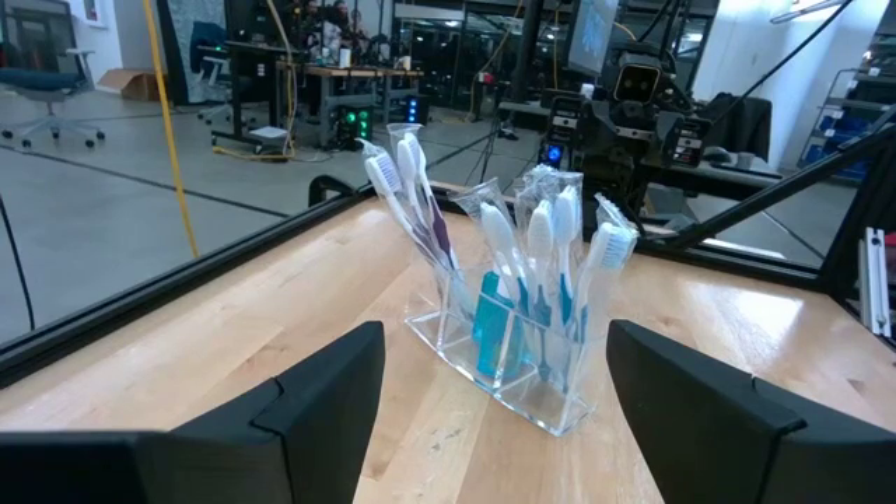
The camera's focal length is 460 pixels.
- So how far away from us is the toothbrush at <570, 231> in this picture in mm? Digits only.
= 292
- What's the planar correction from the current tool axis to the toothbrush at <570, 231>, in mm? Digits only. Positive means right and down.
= (65, 29)
